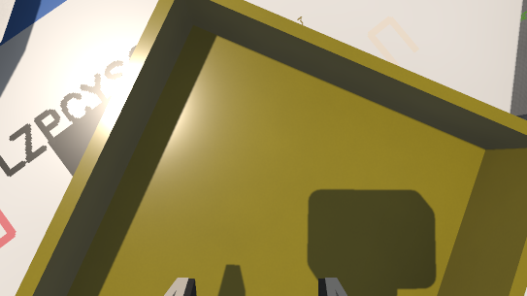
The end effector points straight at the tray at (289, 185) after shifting 1 cm right and 0 cm up.
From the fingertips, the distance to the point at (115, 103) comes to 8 cm.
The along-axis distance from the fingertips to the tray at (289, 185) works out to 6 cm.
